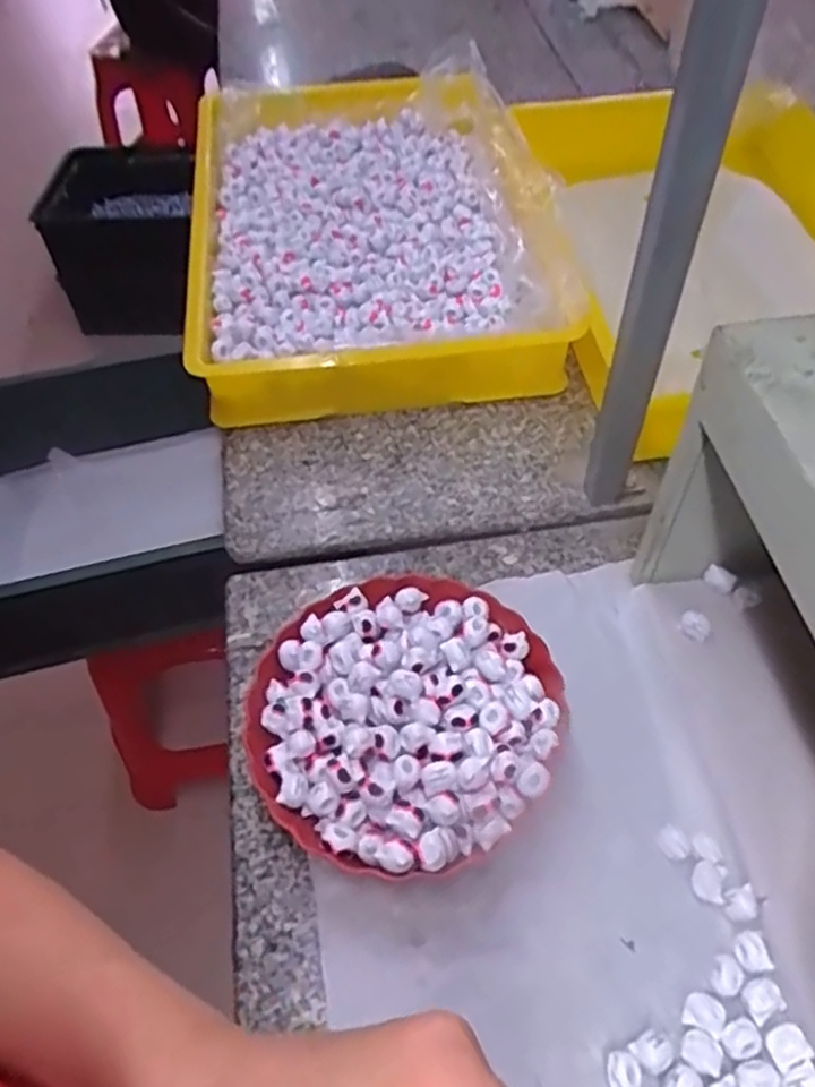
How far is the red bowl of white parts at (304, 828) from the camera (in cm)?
61.8
